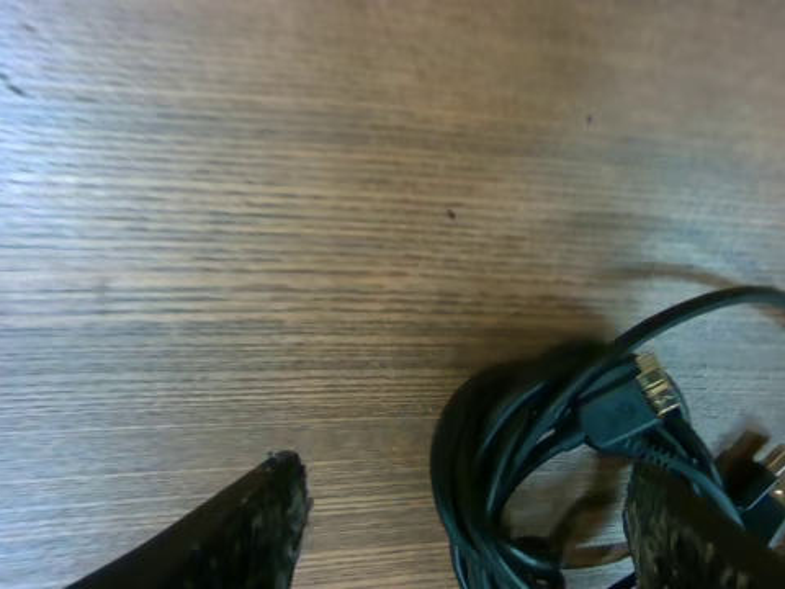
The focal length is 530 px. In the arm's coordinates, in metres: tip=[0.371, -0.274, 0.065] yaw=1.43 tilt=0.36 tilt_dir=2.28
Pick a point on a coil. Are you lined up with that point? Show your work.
Coil: at (496, 467)
Going straight down, the gripper lands at: (410, 356)
Error right in the image ≈ 0.021 m
Error up in the image ≈ -0.024 m
Image right, in the arm's axes = (cos(yaw), sin(yaw)) = (cos(1.43), sin(1.43)) = (0.140, 0.990)
Image up, in the arm's axes = (-sin(yaw), cos(yaw)) = (-0.990, 0.140)
Move = error right * image right + error up * image up = 0.021 * (0.140, 0.990) + (-0.024) * (-0.990, 0.140) = (0.027, 0.017) m
Goal = tip + move = (0.371, -0.274) + (0.027, 0.017) = (0.398, -0.257) m
Length of the move = sqrt(0.027^2 + 0.017^2) = 0.032 m
Lined up (within 0.02 m)? 0.032 >= 0.02, so no
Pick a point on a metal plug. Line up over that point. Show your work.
Metal plug: at (654, 390)
Going straight down, the gripper lands at: (410, 356)
Error right in the image ≈ 0.065 m
Error up in the image ≈ -0.003 m
Image right, in the arm's axes = (cos(yaw), sin(yaw)) = (cos(1.43), sin(1.43)) = (0.140, 0.990)
Image up, in the arm's axes = (-sin(yaw), cos(yaw)) = (-0.990, 0.140)
Move = error right * image right + error up * image up = 0.065 * (0.140, 0.990) + (-0.003) * (-0.990, 0.140) = (0.012, 0.064) m
Goal = tip + move = (0.371, -0.274) + (0.012, 0.064) = (0.383, -0.210) m
Length of the move = sqrt(0.012^2 + 0.064^2) = 0.065 m
Lined up already (within 0.02 m)? 0.065 >= 0.02, so no
